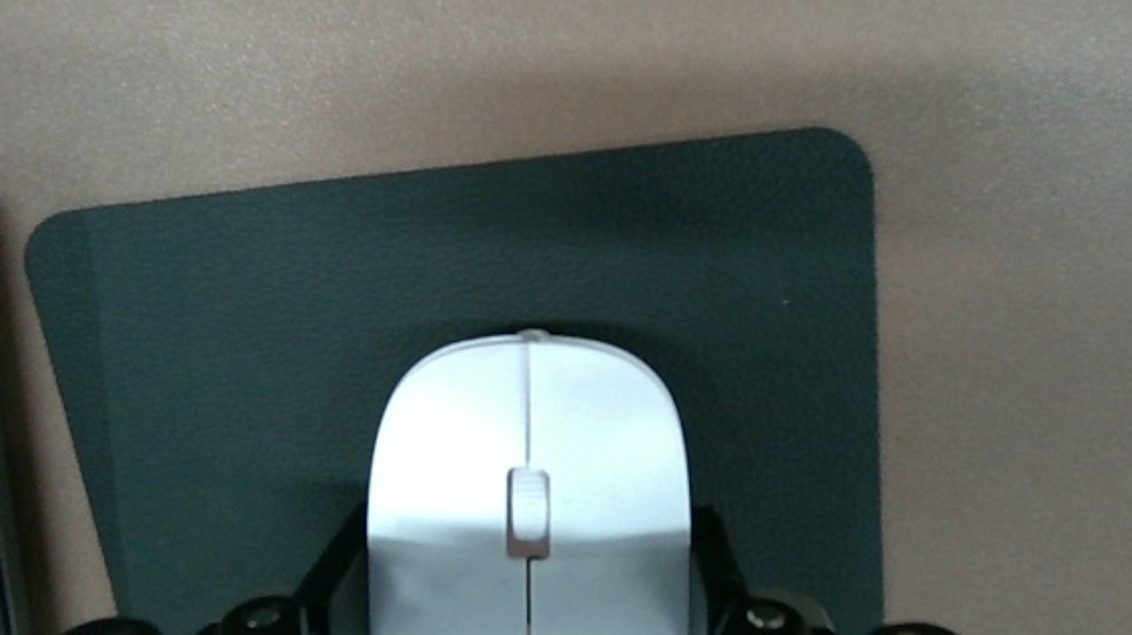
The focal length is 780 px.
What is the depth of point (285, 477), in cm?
15.8
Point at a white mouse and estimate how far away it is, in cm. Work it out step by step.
Pixel: (529, 483)
Endpoints: (369, 540), (688, 540)
Size in pixels = 688 - 369 = 319 px
True size ~ 5.4 cm
Depth = focal length * true size / size in pixels = 780 * 5.4 / 319 = 13.2 cm
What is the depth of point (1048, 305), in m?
0.155
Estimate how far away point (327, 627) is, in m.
0.120
